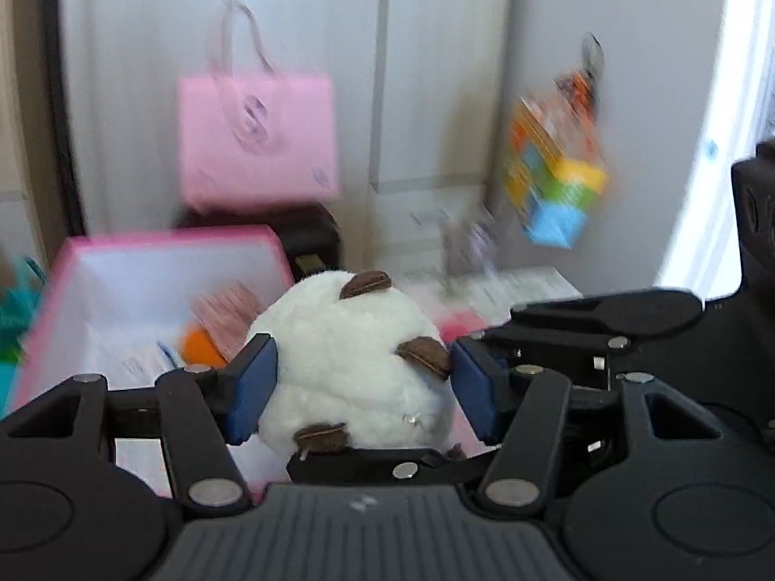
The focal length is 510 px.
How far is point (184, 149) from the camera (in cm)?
94.0
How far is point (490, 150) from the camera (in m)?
1.350
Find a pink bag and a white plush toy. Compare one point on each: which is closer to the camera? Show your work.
Pink bag: pixel (259, 135), depth: about 98.4 cm
White plush toy: pixel (364, 365), depth: about 13.6 cm
Depths: 13.6 < 98.4
Closer to the camera: white plush toy
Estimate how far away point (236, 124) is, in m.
0.971
